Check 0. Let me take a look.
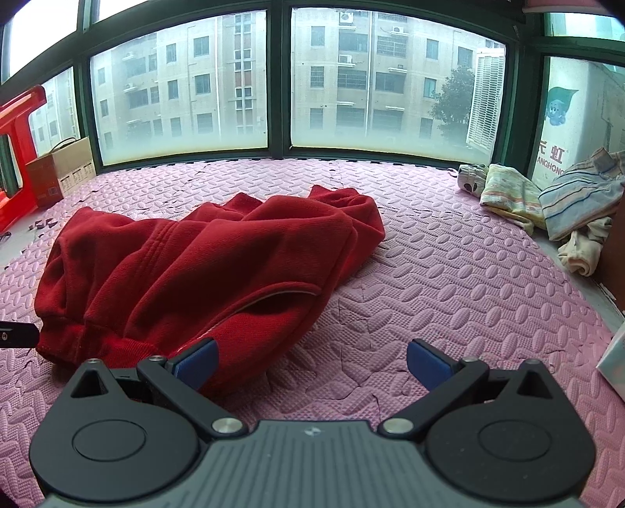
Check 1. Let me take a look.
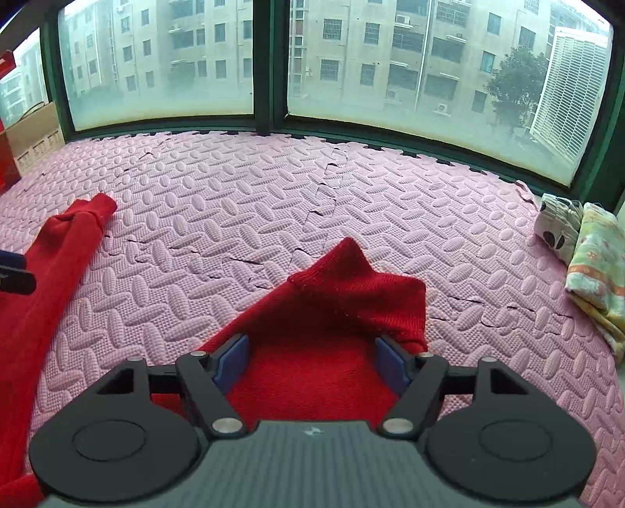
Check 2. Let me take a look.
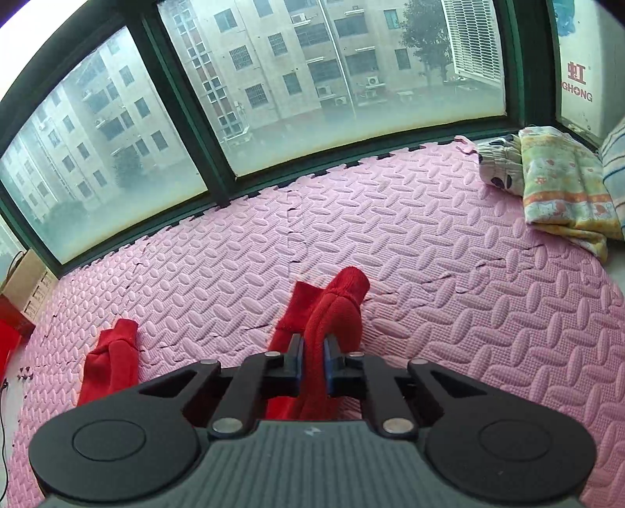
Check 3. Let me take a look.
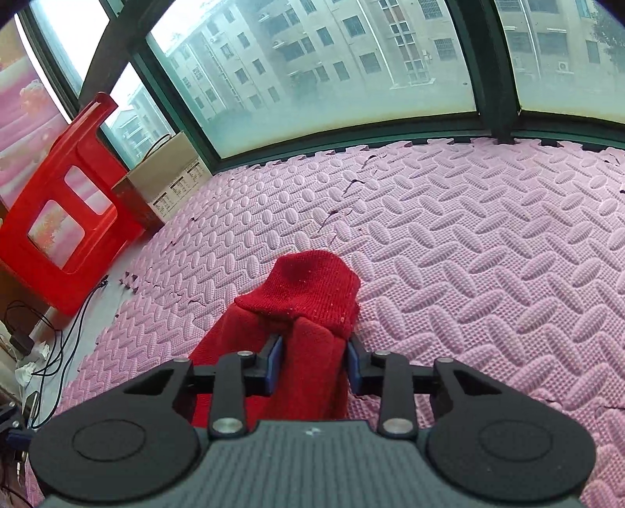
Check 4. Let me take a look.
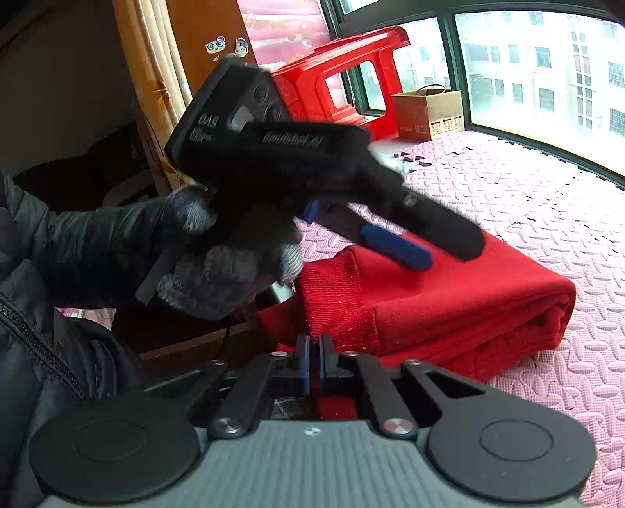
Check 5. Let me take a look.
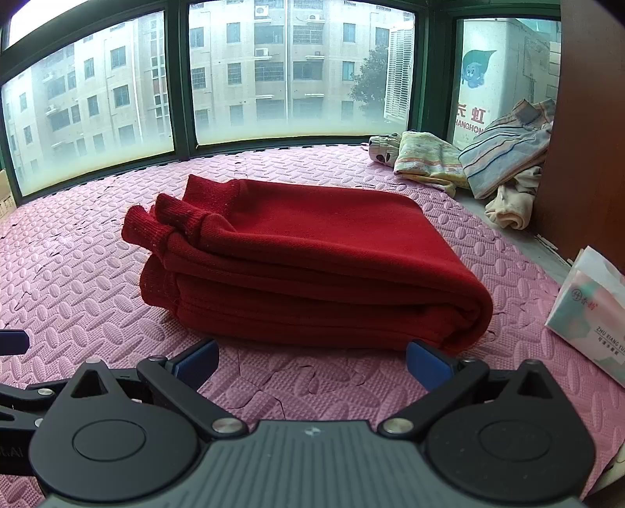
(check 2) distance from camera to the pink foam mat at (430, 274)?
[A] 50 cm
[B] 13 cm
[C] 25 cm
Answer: [C]
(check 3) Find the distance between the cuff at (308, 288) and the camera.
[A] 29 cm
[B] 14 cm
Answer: [B]
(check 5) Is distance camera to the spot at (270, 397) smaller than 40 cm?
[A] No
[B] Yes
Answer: [B]
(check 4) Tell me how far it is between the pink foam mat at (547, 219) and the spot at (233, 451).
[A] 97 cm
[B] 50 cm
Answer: [B]
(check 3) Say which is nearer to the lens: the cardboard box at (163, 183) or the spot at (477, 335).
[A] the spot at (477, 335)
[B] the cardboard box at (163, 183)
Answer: [A]
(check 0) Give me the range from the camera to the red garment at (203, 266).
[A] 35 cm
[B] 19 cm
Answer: [B]
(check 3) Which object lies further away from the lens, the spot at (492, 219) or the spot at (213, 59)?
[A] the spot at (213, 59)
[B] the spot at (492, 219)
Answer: [A]
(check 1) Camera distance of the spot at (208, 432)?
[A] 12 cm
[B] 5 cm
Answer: [B]
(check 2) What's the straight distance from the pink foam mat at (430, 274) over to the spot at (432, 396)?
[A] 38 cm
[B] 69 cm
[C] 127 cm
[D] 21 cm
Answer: [D]
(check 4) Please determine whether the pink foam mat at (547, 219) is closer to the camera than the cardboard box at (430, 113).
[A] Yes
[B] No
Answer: [A]
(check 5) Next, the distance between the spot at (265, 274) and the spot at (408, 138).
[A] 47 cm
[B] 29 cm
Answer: [A]
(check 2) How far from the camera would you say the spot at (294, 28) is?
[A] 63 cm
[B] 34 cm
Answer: [B]
